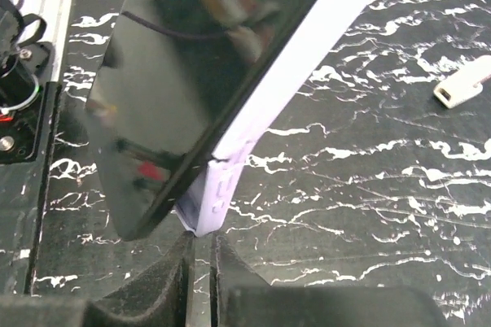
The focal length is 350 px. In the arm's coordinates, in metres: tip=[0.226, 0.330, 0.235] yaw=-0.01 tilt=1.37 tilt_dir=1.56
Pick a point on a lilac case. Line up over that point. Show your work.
Lilac case: at (307, 54)
Spot straight below the gripper: (201, 238)
Error right in the image ≈ 0.027 m
Error up in the image ≈ 0.003 m
Image right, in the arm's axes = (cos(yaw), sin(yaw)) = (cos(-0.01), sin(-0.01)) = (1.000, -0.010)
Image up, in the arm's axes = (-sin(yaw), cos(yaw)) = (0.010, 1.000)
Move = error right * image right + error up * image up = 0.027 * (1.000, -0.010) + 0.003 * (0.010, 1.000) = (0.027, 0.003) m
New position = tip + move = (0.226, 0.330) + (0.027, 0.003) = (0.253, 0.333) m
Distance to move = sqrt(0.027^2 + 0.003^2) = 0.027 m
Lined up to begin with (within 0.02 m)? 0.027 >= 0.02, so no
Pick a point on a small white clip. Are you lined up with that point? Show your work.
Small white clip: at (460, 87)
Spot straight below the gripper: (201, 238)
Error right in the image ≈ 0.297 m
Error up in the image ≈ 0.254 m
Image right, in the arm's axes = (cos(yaw), sin(yaw)) = (cos(-0.01), sin(-0.01)) = (1.000, -0.010)
Image up, in the arm's axes = (-sin(yaw), cos(yaw)) = (0.010, 1.000)
Move = error right * image right + error up * image up = 0.297 * (1.000, -0.010) + 0.254 * (0.010, 1.000) = (0.300, 0.251) m
New position = tip + move = (0.226, 0.330) + (0.300, 0.251) = (0.526, 0.581) m
Distance to move = sqrt(0.300^2 + 0.251^2) = 0.391 m
Lined up (within 0.02 m)? 0.391 >= 0.02, so no
